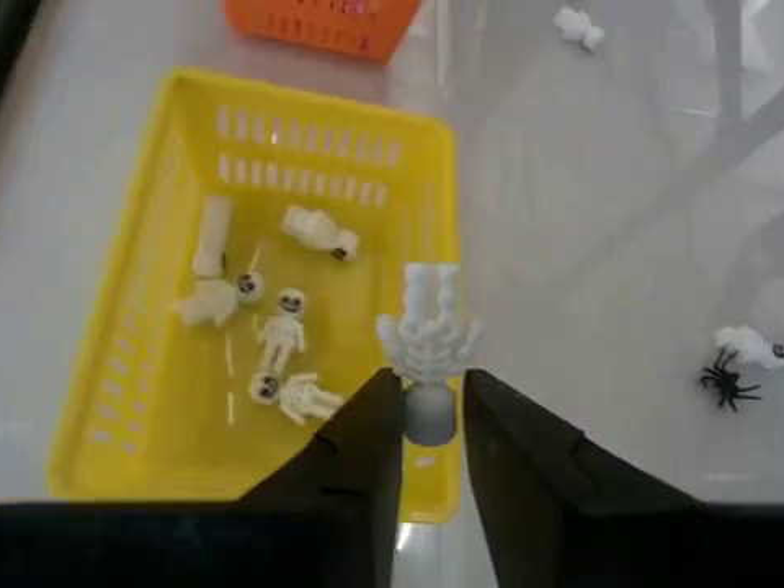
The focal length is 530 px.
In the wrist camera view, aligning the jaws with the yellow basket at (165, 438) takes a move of 0.091 m left and 0.058 m down.
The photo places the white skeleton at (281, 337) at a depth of 0.209 m.
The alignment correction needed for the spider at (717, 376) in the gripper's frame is 0.155 m right and 0.071 m down.
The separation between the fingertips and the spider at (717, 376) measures 0.220 m.
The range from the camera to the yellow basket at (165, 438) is 0.192 m.
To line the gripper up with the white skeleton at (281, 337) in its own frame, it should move 0.052 m left and 0.030 m down.
